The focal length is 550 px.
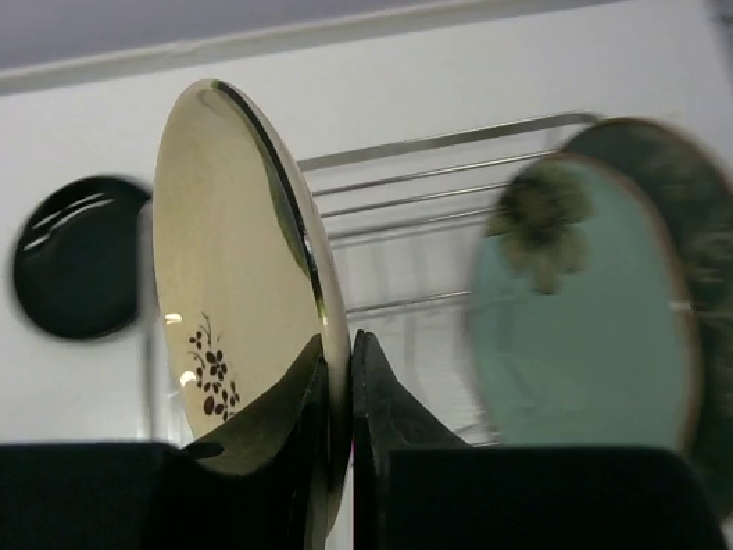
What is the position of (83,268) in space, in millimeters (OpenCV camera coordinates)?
(-245, -5, 471)

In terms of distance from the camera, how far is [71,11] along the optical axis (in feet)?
1.65

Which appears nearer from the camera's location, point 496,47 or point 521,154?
point 521,154

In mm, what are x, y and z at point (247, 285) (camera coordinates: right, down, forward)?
(-42, 4, 195)

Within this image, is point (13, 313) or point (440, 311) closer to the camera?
point (440, 311)

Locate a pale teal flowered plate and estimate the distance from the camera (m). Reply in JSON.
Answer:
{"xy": [585, 314], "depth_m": 0.292}

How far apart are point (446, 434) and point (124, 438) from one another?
410 millimetres

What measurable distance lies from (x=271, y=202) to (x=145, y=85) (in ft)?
1.45

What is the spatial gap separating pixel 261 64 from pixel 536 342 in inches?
14.48

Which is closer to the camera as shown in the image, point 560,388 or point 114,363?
point 560,388

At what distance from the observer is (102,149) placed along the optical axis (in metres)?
0.52

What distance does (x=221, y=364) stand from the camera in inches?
8.75

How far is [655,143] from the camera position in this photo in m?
0.25

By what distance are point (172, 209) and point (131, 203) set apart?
0.30m

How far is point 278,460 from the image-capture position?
2.73 inches

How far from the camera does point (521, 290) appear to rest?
350mm

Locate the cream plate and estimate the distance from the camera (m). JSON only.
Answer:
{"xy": [225, 286], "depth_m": 0.208}

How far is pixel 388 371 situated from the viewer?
11.5cm

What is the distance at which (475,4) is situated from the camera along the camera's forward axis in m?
0.52
